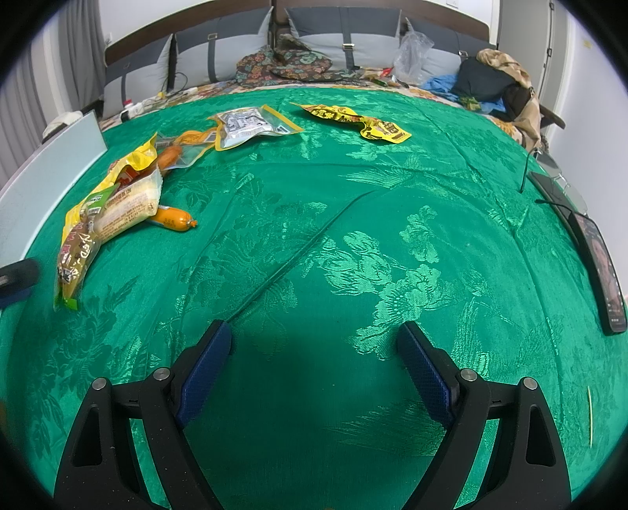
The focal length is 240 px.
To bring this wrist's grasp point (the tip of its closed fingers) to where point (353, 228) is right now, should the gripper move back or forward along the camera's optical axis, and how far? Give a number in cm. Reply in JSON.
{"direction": "forward", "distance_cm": 2.9}

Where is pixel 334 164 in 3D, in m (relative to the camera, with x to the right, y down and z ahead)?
(0.021, -0.087, 0.209)

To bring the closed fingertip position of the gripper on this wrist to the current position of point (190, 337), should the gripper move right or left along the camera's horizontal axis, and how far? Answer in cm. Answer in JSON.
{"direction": "left", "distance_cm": 6.5}

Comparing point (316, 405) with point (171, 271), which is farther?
point (171, 271)

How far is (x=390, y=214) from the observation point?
16.7 cm

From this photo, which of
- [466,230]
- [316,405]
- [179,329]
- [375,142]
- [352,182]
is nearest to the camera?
[316,405]

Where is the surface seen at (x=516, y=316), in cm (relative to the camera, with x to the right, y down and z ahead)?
(13.4, 3.7, 11.2)

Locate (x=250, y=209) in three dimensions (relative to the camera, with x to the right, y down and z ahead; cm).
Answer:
(-4.4, -3.7, 17.2)

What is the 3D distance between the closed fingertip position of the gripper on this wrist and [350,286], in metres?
0.030

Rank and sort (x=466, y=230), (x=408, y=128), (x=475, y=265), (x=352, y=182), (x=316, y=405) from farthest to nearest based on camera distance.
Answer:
(x=408, y=128)
(x=352, y=182)
(x=466, y=230)
(x=475, y=265)
(x=316, y=405)

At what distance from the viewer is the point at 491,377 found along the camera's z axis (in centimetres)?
9.2

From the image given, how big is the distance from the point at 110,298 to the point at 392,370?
0.183 metres

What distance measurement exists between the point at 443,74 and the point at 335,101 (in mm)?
989

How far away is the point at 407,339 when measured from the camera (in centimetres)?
9.9

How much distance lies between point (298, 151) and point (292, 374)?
20.3cm

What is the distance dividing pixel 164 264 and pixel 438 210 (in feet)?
0.680

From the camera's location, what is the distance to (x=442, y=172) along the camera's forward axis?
20.8cm

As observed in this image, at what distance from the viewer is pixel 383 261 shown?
141 millimetres

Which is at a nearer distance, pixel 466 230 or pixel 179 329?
pixel 179 329

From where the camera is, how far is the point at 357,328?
0.116m

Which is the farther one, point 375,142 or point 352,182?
point 375,142

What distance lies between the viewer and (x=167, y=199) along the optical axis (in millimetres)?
187

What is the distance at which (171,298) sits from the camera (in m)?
0.127

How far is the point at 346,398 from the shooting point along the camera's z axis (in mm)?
95

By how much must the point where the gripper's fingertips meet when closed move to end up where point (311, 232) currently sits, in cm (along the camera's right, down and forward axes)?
(-0.1, -5.4, 2.7)

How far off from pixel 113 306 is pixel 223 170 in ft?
0.509

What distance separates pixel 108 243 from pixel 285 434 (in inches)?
7.99
